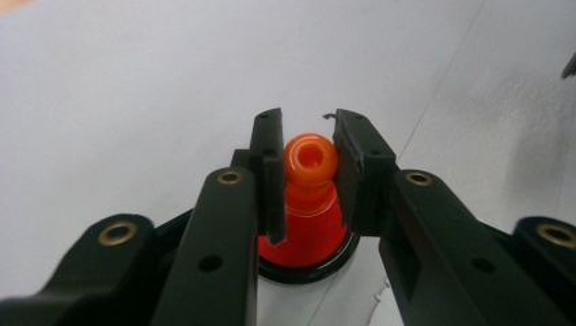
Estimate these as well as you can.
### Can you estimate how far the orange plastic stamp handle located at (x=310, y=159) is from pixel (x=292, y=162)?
Estimated: 0.7 cm.

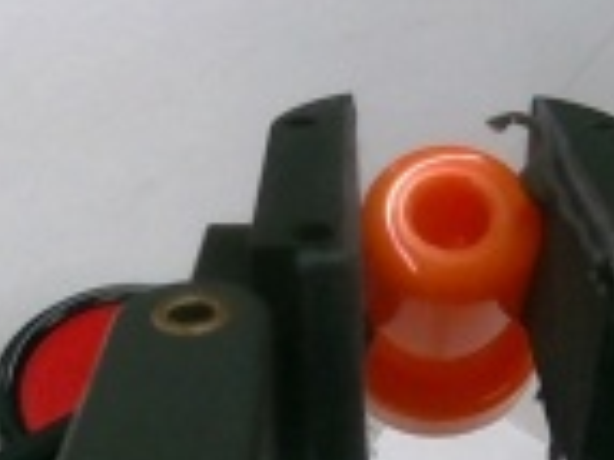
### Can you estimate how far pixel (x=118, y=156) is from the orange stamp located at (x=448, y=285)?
Estimated: 23.3 cm.

